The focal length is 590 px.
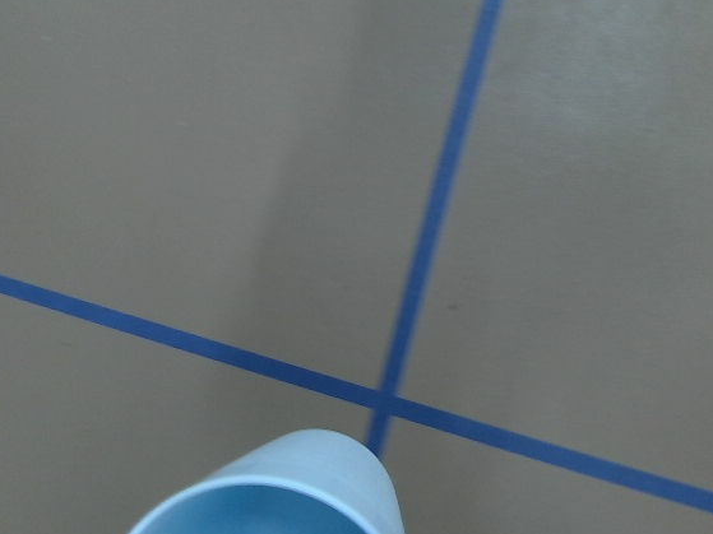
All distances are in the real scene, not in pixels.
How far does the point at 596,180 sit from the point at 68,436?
30.2 cm

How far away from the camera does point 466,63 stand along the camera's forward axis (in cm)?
29.2

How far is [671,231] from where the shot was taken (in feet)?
0.915

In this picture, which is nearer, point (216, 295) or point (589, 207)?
point (589, 207)

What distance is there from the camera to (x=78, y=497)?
31.2 centimetres

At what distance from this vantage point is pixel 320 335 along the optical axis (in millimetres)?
298

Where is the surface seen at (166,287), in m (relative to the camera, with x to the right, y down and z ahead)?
(-0.100, 0.011, 0.309)

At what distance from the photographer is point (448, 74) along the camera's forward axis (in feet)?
0.962

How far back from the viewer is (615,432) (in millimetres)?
280

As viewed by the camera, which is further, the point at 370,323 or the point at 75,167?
the point at 75,167

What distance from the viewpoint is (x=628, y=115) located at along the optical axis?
282 mm

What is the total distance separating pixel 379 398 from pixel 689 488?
152 millimetres

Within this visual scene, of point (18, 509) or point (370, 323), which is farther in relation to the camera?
point (18, 509)

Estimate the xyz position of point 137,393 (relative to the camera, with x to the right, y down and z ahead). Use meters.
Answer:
(-0.116, 0.067, 0.309)

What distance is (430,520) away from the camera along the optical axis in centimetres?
28.9

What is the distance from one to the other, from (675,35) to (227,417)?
0.289 metres

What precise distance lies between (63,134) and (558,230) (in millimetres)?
263

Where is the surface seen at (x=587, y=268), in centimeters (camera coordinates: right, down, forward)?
(11.1, 0.1, 28.3)

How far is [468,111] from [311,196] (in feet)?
0.291

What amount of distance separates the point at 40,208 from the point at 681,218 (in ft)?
1.074

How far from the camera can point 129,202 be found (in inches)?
12.29
